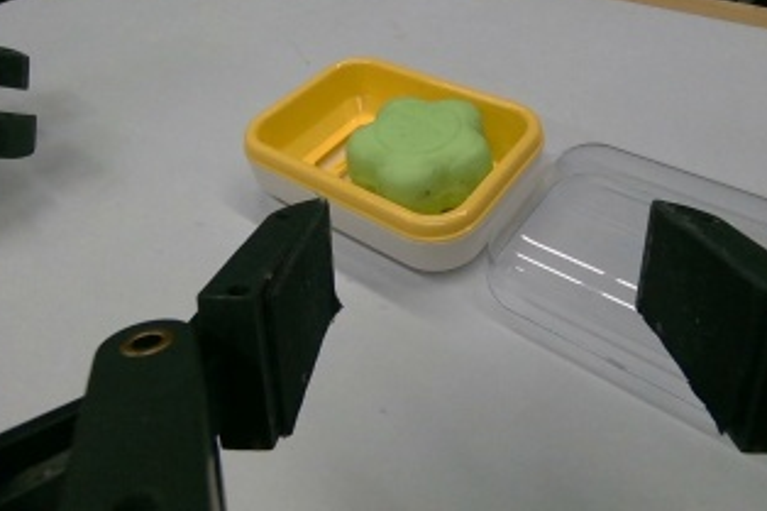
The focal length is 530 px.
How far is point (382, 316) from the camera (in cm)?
22.1
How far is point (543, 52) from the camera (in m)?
0.357
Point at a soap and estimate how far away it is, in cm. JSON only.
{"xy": [418, 152], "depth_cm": 22.3}
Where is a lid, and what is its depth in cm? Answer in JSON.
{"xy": [602, 233], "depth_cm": 24.3}
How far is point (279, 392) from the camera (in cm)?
7.3
